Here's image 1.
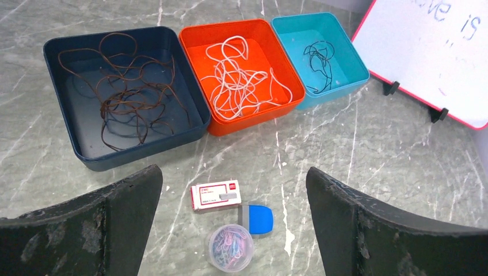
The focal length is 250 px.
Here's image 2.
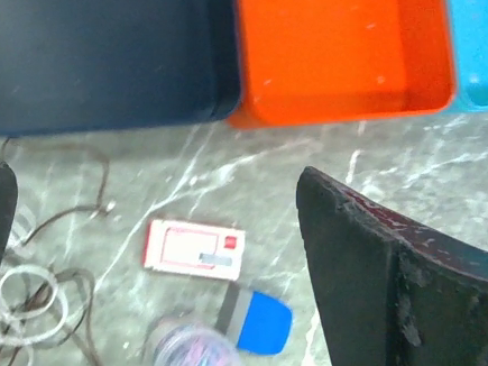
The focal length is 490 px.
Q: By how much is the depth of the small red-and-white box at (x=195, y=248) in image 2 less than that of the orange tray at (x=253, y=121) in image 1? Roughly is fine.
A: 8 cm
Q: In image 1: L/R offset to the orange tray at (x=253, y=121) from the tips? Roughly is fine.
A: 2 cm to the right
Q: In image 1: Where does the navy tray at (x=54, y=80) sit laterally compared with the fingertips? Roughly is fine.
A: 24 cm to the left
